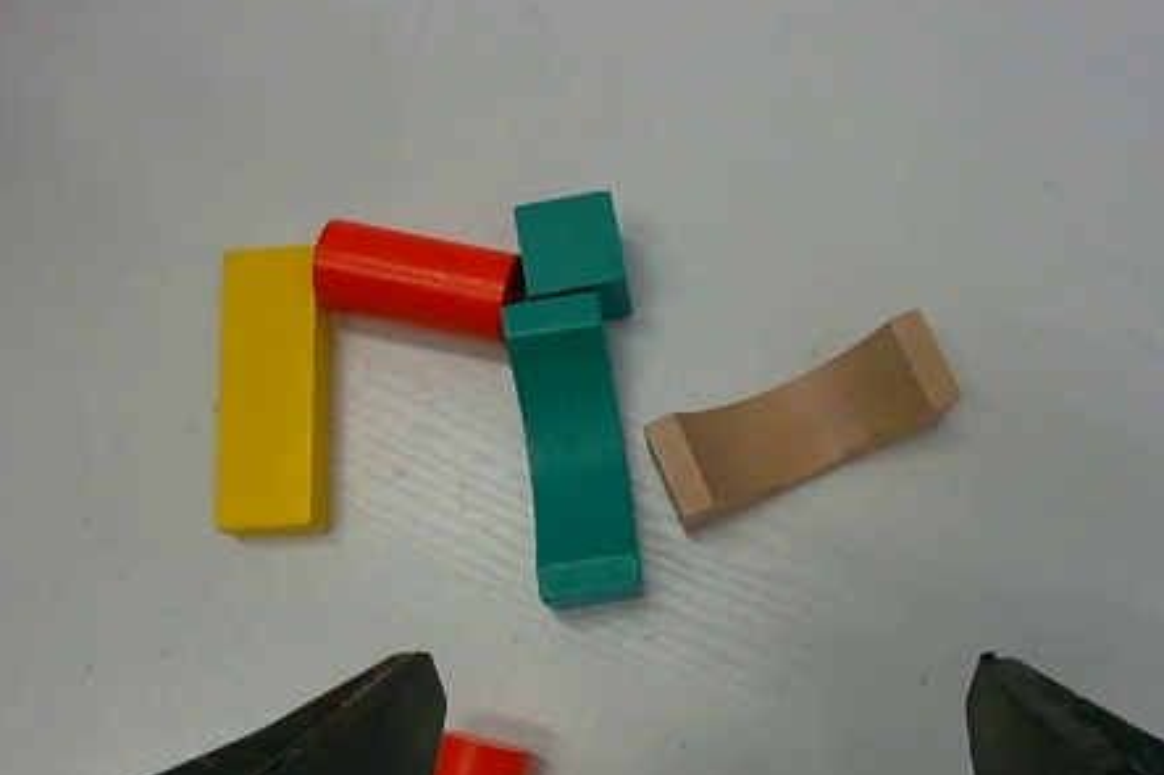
Prompt: Which vertical rule-of-thirds line is the yellow bar farther from: right or left?
Response: right

Prompt: Trimming a strip off just one side edge, which side, right or left, would you crop to cut out the teal cube @ (568, 235) but keep the yellow bar?
Response: right

